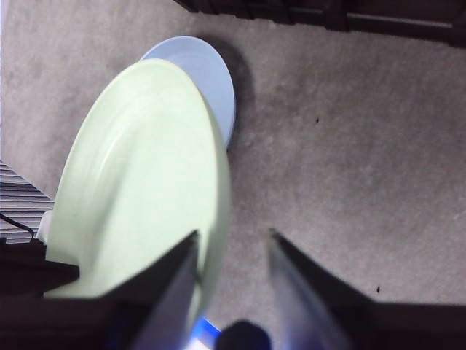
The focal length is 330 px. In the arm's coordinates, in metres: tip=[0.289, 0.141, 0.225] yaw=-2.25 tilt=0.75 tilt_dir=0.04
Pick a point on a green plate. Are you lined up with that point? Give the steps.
Green plate: pixel (144, 181)
Going straight down, the gripper lands at: (360, 240)
Error right in the image ≈ -0.100 m
Error up in the image ≈ 0.039 m
Image right, in the arm's axes = (cos(yaw), sin(yaw)) = (cos(-2.25), sin(-2.25)) = (-0.628, -0.778)
Image up, in the arm's axes = (-sin(yaw), cos(yaw)) = (0.778, -0.628)
Move = error right × image right + error up × image up = -0.100 × (-0.628, -0.778) + 0.039 × (0.778, -0.628) = (0.093, 0.053) m
Goal = tip + move = (0.289, 0.141) + (0.093, 0.053) = (0.382, 0.194) m
Length of the move = √(0.093² + 0.053²) = 0.107 m
Lined up (within 0.02 m)? 0.107 ≥ 0.02, so no
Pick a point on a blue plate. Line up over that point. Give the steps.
Blue plate: pixel (190, 52)
Going straight down, the gripper lands at: (360, 240)
Error right in the image ≈ -0.186 m
Error up in the image ≈ 0.225 m
Image right, in the arm's axes = (cos(yaw), sin(yaw)) = (cos(-2.25), sin(-2.25)) = (-0.628, -0.778)
Image up, in the arm's axes = (-sin(yaw), cos(yaw)) = (0.778, -0.628)
Move = error right × image right + error up × image up = -0.186 × (-0.628, -0.778) + 0.225 × (0.778, -0.628) = (0.292, 0.003) m
Goal = tip + move = (0.289, 0.141) + (0.292, 0.003) = (0.581, 0.144) m
Length of the move = √(0.292² + 0.003²) = 0.292 m
Lined up before moving (within 0.02 m)? 0.292 ≥ 0.02, so no
